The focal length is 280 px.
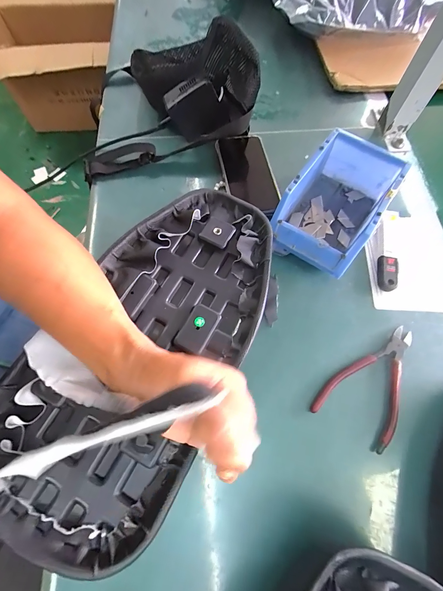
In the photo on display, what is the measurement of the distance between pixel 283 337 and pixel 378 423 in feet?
0.478

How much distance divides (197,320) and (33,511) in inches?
8.09

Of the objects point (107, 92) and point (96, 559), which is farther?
point (107, 92)

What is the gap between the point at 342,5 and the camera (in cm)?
53.4

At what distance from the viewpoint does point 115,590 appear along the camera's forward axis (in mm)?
294

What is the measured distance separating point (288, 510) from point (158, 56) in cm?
68.4

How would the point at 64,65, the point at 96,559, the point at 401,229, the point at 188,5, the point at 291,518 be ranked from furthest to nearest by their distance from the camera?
the point at 64,65 > the point at 188,5 > the point at 401,229 > the point at 291,518 > the point at 96,559

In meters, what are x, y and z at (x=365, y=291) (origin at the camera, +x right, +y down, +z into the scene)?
(0.201, -0.006, 0.396)

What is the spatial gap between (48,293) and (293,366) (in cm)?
27.7

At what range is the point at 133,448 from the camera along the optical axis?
0.241 metres

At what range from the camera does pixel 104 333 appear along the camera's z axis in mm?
223

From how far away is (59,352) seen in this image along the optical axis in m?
0.268

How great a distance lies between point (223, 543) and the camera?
31.1 cm

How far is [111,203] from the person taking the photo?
486mm

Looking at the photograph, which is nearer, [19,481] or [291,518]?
[19,481]

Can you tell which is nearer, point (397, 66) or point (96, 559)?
point (96, 559)

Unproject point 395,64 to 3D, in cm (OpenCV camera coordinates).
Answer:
(45.8, -61.0, 74.7)

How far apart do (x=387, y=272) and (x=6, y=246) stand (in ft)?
1.430

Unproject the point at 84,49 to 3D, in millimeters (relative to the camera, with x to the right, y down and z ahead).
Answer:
(-600, -1075, 1236)

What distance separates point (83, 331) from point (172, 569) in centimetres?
28.0

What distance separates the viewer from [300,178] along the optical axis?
0.378 m

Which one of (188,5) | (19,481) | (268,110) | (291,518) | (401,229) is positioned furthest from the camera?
(188,5)

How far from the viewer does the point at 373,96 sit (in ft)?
1.929
